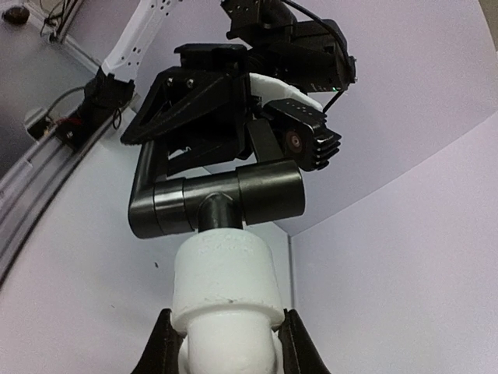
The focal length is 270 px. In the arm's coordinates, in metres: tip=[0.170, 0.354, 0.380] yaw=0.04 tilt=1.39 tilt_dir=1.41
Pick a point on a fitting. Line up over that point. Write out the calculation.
Fitting: at (226, 273)
Going straight down, the gripper lands at: (52, 356)
Offset right in the picture ≈ -0.026 m, after correcting for the viewing angle (in raw pixels, the point is right of the landing spot)
Offset up in the picture ≈ 0.006 m
Picture right, in the arm's axes = (cos(yaw), sin(yaw)) = (cos(0.04), sin(0.04)) = (0.999, 0.040)
Picture up, in the arm's axes = (-sin(yaw), cos(yaw)) = (-0.040, 0.999)
Move = offset right × picture right + offset up × picture up = -0.026 × (0.999, 0.040) + 0.006 × (-0.040, 0.999) = (-0.026, 0.005) m
New position = tip + move = (0.170, 0.354) + (-0.026, 0.005) = (0.144, 0.359) m
Length of the move = √((-0.026)² + 0.005²) = 0.026 m
Lined up before moving (within 0.02 m)? 0.026 ≥ 0.02, so no
